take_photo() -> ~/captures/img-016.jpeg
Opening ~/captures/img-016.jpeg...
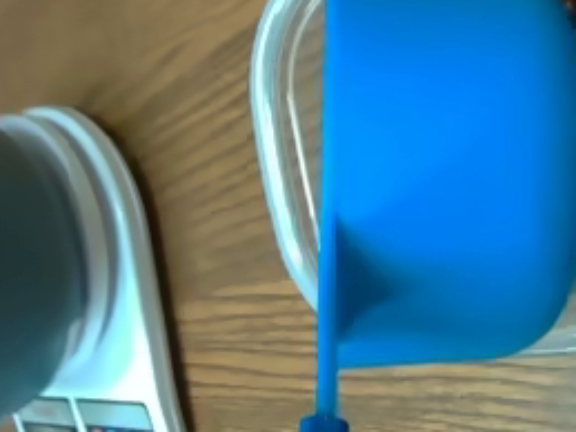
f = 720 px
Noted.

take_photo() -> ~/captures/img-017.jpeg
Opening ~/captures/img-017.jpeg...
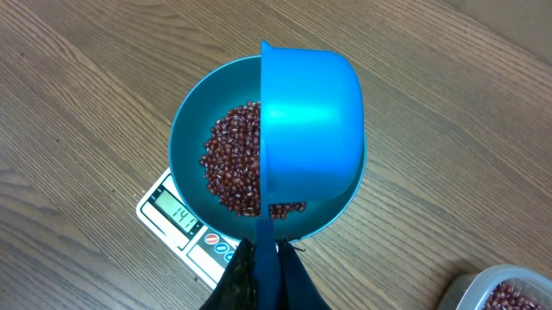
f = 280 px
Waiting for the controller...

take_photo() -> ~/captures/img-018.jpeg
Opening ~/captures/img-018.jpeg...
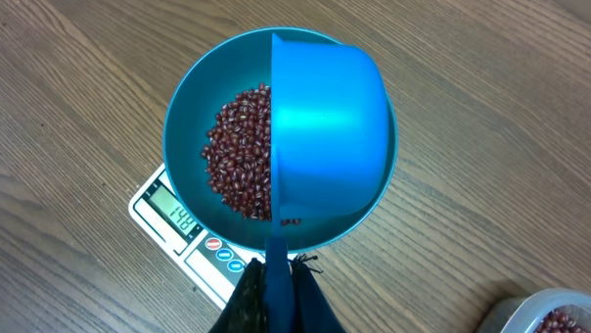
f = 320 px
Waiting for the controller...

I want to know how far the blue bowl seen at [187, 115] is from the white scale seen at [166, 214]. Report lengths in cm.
10.9
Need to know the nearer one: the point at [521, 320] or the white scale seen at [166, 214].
point at [521, 320]
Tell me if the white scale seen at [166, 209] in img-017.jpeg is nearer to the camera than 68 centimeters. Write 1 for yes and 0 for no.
1
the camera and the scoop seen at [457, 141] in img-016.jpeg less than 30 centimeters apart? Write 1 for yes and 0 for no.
1
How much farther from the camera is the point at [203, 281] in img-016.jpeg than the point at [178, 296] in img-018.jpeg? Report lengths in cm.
5.6
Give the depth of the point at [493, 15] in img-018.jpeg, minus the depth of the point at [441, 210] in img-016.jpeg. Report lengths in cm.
24.0
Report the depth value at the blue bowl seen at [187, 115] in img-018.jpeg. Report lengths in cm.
24.9
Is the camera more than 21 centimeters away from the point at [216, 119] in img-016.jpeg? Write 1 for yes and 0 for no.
1
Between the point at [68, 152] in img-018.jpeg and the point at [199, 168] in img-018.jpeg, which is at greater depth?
point at [68, 152] in img-018.jpeg
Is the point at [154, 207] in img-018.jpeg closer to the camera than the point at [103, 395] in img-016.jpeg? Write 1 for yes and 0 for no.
1
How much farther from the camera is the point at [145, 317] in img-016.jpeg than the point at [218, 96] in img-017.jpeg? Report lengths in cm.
8.0
